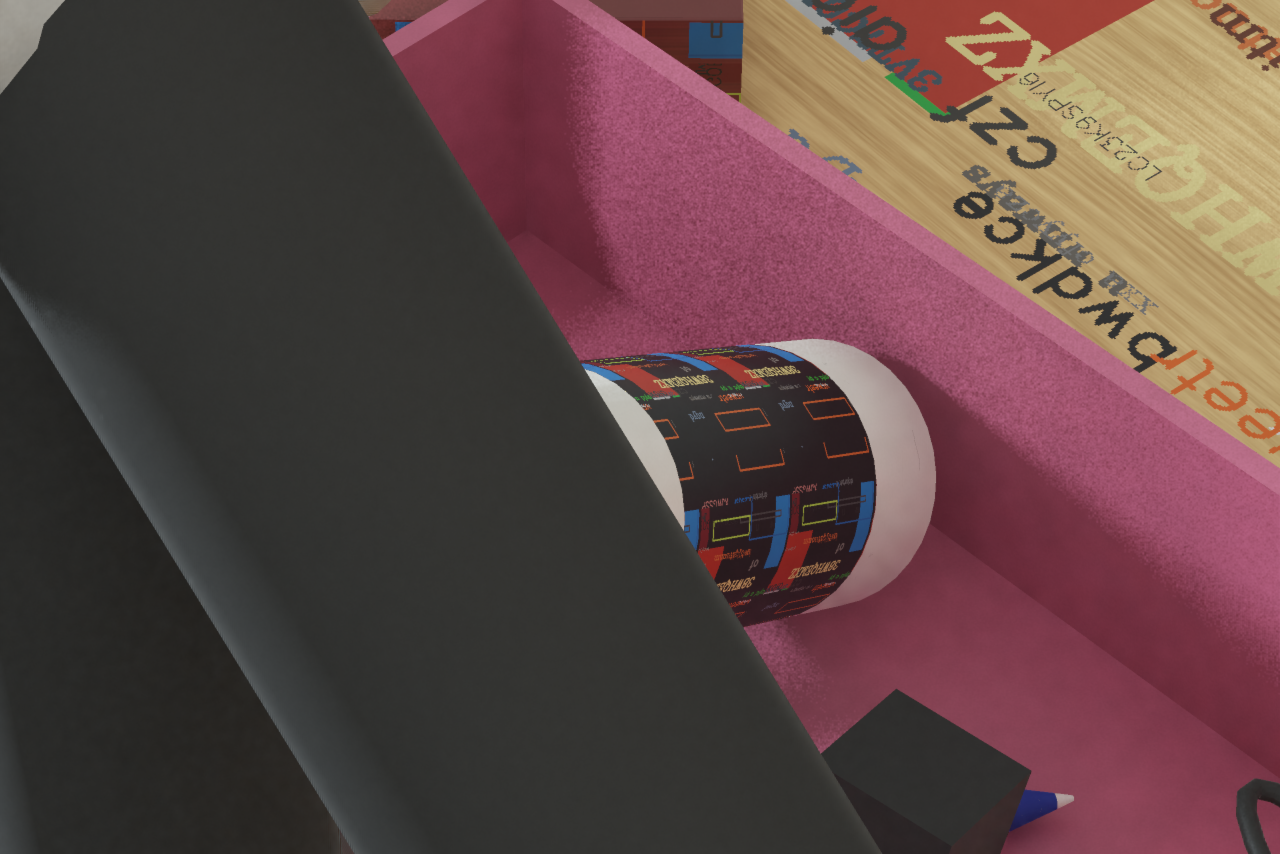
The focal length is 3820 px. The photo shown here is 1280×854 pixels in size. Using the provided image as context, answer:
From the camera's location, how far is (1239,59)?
146.0 centimetres

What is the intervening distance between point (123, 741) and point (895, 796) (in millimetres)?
542

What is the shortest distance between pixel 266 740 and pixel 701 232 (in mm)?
701

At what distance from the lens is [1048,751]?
1.220 meters

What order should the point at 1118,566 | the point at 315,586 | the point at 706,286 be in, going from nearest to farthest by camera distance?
the point at 315,586 < the point at 1118,566 < the point at 706,286

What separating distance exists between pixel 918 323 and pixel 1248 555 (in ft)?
0.452

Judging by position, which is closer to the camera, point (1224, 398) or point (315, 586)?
point (315, 586)

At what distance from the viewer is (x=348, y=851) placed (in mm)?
1124

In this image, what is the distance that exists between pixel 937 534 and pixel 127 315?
31.95 inches

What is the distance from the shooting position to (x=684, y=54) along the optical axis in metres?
1.382

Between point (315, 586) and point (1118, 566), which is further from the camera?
point (1118, 566)

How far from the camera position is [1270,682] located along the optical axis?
3.904ft

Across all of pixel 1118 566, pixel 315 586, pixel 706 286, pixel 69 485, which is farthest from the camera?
pixel 706 286

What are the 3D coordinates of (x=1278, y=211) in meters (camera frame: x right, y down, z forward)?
(0.234, -0.079, 1.401)

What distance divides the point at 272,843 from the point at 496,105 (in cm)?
72.4

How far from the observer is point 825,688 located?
1.238m

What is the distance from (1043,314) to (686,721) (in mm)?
712

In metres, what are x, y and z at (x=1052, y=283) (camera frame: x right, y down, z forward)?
(0.148, -0.052, 1.374)

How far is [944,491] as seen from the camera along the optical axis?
1.271 metres

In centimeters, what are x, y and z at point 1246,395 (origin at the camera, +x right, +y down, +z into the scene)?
(21.2, -1.1, 133.5)

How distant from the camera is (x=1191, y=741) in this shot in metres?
1.223

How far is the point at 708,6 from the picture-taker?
1375 mm
